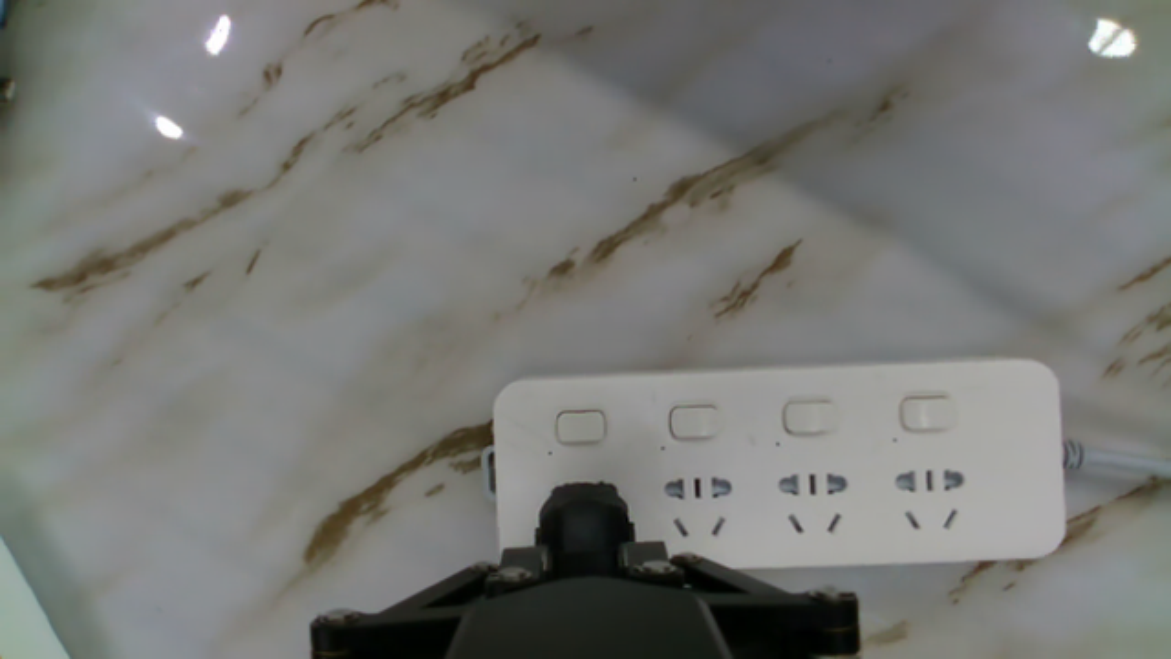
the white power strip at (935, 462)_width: 6.0 centimetres
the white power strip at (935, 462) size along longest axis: 17.7 centimetres
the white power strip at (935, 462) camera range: 25.5 centimetres
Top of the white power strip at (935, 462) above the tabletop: 7.4 centimetres
